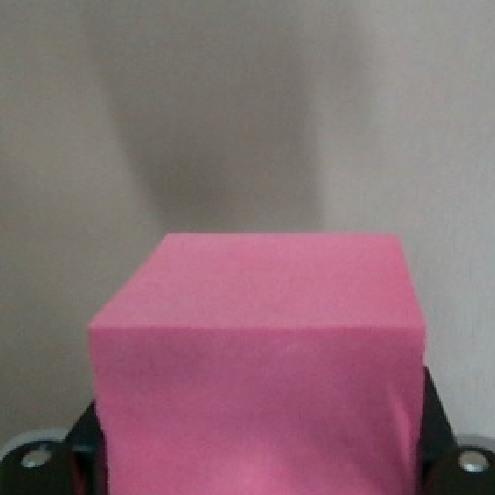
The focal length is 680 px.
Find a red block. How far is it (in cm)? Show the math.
Position in the image: (259, 359)
Edge pixels: (97, 404), (420, 404)
Size in the image = 420 - 97 = 323 px
Real size: about 5.7 cm
Depth = focal length * real size / size in the image = 680 * 5.7 / 323 = 12.0 cm
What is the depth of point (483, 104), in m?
0.250
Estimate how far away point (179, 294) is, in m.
0.130
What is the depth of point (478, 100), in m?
0.250
